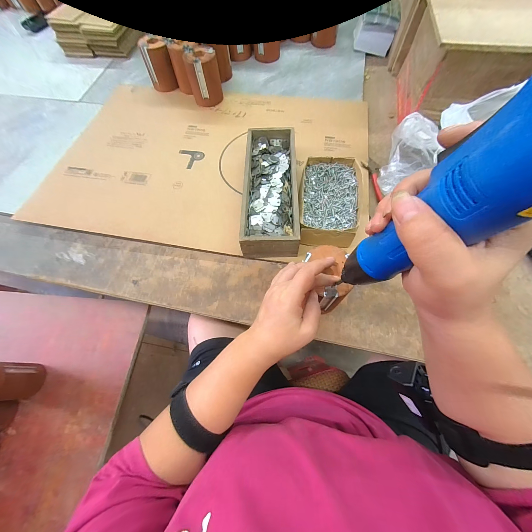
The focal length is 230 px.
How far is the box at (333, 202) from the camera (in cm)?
44.0
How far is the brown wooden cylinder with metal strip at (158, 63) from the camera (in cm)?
61.9
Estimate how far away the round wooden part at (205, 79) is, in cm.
58.8
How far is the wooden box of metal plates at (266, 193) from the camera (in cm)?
45.3
